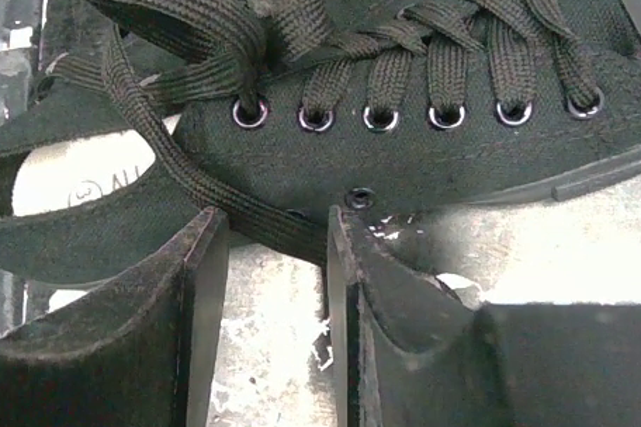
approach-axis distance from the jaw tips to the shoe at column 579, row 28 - 3.9 cm.
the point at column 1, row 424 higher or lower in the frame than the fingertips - Lower.
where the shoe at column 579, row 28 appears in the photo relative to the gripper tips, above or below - Above.
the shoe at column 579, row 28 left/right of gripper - Right.
